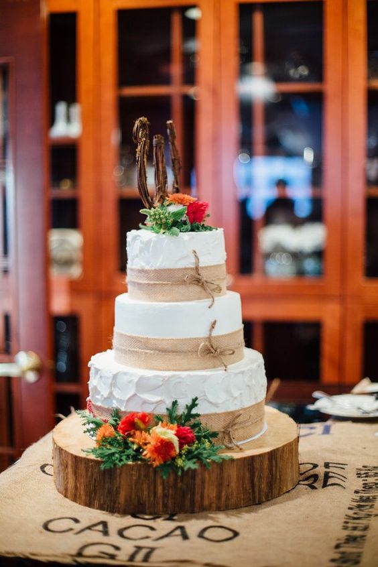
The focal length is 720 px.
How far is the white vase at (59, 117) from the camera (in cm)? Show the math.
Opposite edges: (59, 101), (58, 138)
True size ≈ 17.7 cm
Size in the image = √((59 − 58)² + (138 − 101)²) = 37 px
Depth = focal length × true size ÷ size in the image = 720 × 17.7 ÷ 37 = 344.4 cm
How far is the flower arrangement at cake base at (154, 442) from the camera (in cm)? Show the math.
Opposite edges: (85, 453), (221, 447)
True size ≈ 23.9 cm
Size in the image = √((221 − 85)² + (453 − 447)²) = 136 px
Depth = focal length × true size ÷ size in the image = 720 × 23.9 ÷ 136 = 126.5 cm
